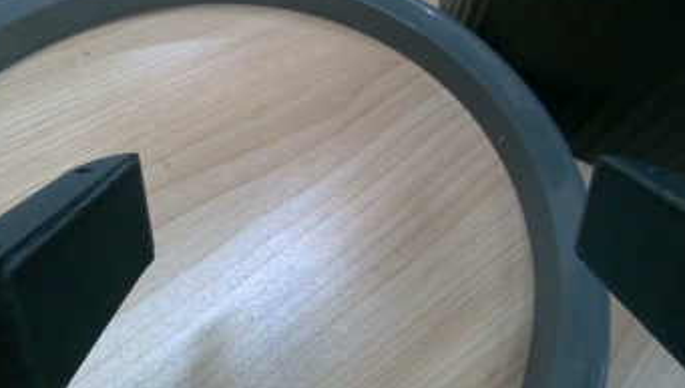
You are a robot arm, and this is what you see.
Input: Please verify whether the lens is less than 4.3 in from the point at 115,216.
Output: yes
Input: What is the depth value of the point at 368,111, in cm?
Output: 18.7 cm
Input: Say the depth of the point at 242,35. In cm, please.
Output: 20.1 cm
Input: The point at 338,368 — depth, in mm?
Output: 135 mm
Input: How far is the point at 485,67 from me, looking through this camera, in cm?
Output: 18.2 cm
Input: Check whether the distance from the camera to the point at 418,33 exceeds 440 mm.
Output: no
